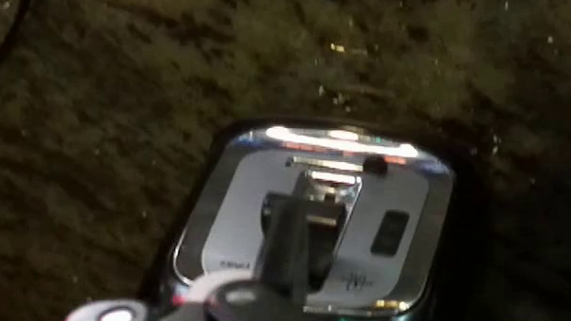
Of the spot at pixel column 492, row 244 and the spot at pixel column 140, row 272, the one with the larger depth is the spot at pixel column 140, row 272.
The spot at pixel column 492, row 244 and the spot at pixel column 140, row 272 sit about 264 millimetres from each other.
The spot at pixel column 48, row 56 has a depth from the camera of 469 millimetres.
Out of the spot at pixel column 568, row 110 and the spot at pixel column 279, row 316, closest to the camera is the spot at pixel column 279, row 316.
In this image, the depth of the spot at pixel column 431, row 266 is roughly 313 millimetres.
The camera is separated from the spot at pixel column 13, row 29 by 466 millimetres.
